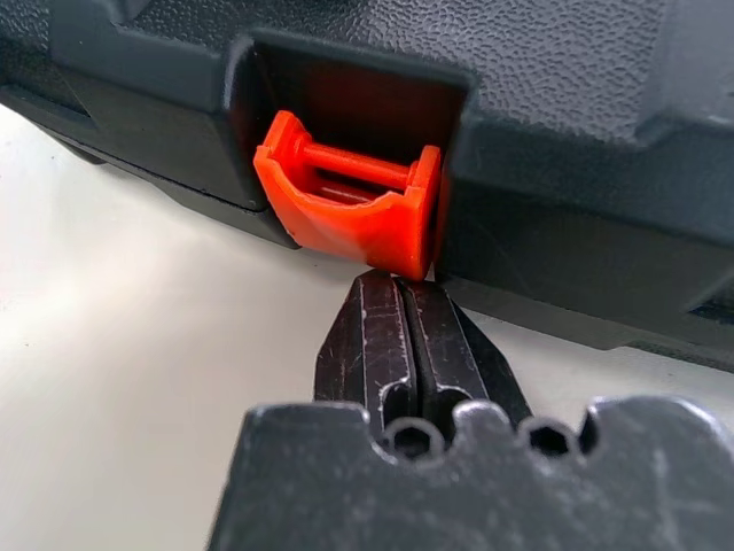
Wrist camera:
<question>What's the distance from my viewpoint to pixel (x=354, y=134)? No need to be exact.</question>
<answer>Around 0.07 m.</answer>
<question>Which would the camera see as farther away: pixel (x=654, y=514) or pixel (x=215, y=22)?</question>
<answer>Pixel (x=215, y=22).</answer>
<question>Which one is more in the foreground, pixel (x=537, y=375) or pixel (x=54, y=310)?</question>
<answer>Pixel (x=537, y=375).</answer>
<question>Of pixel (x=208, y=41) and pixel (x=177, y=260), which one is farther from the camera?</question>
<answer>Pixel (x=177, y=260).</answer>
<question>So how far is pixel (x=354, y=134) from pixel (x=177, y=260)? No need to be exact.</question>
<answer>Around 0.08 m.</answer>
